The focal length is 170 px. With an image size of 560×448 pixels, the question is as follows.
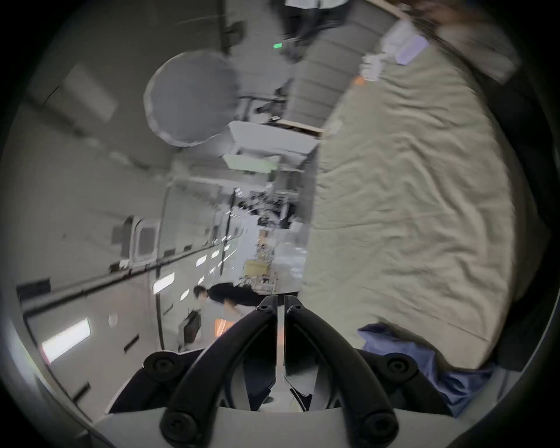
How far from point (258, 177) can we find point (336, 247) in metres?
5.77

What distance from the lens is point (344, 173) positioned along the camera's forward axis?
697 mm

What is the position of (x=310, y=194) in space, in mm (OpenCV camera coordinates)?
(542, -535, 2923)

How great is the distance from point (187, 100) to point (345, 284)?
1621mm

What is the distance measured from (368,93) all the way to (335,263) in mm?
742

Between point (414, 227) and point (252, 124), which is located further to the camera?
point (252, 124)

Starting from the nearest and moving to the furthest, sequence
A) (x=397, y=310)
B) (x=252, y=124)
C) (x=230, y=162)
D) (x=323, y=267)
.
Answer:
(x=397, y=310) → (x=323, y=267) → (x=252, y=124) → (x=230, y=162)

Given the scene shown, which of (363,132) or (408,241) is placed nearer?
(408,241)

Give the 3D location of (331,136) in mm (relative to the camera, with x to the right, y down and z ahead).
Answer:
(305, -522, 867)

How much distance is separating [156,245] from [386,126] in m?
4.43

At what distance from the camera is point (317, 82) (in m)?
0.79

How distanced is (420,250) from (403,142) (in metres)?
0.29

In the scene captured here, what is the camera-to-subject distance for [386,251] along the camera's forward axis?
38.9 centimetres

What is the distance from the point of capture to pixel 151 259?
3047 mm

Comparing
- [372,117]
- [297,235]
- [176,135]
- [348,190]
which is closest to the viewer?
[372,117]

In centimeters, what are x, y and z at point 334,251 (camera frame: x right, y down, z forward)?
(24.2, 12.0, 70.5)

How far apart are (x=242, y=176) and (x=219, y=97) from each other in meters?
5.09

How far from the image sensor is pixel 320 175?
1029 millimetres

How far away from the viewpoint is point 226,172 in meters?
6.04

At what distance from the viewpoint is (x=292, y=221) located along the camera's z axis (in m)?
3.63

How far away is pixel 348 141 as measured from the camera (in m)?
0.66

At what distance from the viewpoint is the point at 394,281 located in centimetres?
33.7

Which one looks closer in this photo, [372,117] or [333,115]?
[372,117]
